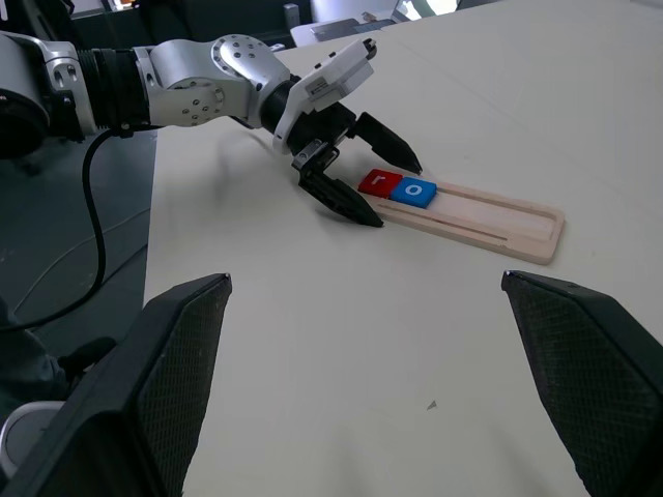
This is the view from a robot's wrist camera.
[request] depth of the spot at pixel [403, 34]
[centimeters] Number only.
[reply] 71.7
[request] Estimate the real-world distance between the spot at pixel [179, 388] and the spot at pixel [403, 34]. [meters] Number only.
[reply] 0.780
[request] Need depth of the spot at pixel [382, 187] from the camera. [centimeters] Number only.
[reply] 38.5
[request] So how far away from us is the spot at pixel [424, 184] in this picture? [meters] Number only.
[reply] 0.378
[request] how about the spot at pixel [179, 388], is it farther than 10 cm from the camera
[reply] no
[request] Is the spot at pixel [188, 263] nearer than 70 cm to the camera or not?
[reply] yes
